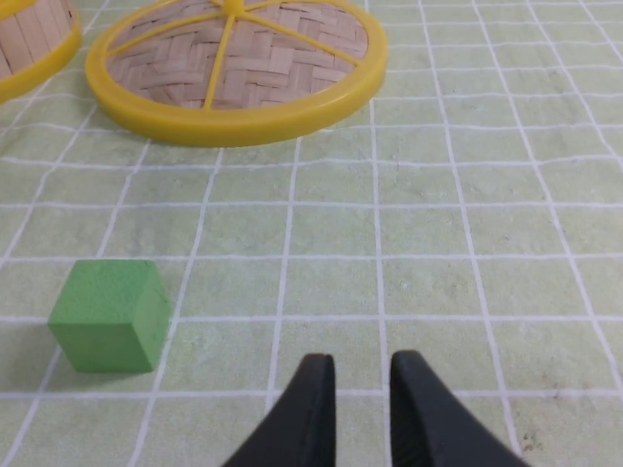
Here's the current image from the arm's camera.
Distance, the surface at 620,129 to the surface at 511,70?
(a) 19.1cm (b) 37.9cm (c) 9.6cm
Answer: (c)
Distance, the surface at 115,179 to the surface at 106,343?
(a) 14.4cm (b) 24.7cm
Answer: (a)
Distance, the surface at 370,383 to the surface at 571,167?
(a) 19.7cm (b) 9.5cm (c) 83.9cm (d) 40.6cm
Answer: (a)
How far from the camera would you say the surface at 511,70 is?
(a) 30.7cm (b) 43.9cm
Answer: (b)
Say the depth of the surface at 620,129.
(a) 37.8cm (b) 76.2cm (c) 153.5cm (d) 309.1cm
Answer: (a)
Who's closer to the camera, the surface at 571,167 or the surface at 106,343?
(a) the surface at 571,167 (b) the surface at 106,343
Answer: (b)
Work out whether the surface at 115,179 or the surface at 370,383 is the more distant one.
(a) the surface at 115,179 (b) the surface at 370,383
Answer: (a)
